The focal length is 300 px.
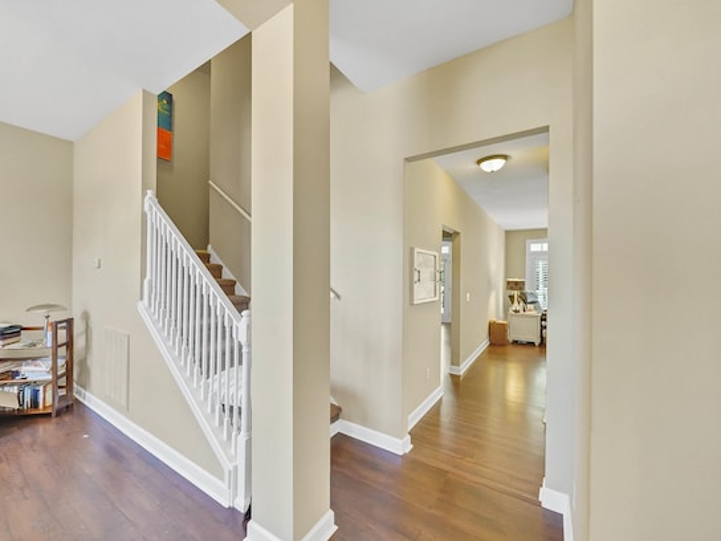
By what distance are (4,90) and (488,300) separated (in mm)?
7197

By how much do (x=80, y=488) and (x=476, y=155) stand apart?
163 inches

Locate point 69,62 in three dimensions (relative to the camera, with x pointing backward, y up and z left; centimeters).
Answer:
(-204, 148, 209)

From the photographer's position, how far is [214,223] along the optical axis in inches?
142

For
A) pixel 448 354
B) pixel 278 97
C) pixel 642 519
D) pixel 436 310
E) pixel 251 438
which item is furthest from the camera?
pixel 448 354

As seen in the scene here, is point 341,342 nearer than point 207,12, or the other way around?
point 207,12

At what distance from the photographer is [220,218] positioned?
11.7 feet

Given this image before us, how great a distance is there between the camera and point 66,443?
2203mm

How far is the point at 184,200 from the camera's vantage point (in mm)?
3860

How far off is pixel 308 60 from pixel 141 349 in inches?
91.5

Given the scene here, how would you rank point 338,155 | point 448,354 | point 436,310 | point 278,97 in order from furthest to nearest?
point 448,354 > point 436,310 > point 338,155 > point 278,97

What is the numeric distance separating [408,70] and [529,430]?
3.17 m

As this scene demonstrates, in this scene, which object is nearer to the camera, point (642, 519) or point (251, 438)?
point (642, 519)

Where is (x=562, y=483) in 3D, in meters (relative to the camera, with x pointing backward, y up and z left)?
(-1.85, -1.24, -1.16)

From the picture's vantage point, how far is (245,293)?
3.43 meters

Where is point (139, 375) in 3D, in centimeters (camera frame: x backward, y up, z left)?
(-226, -83, 174)

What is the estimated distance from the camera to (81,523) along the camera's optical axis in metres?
1.51

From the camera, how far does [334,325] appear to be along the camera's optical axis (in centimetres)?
275

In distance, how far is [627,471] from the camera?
0.93 meters

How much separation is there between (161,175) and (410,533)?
166 inches

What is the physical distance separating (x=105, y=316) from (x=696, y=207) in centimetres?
374

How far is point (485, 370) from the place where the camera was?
15.5 feet

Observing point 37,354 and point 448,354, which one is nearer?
point 37,354
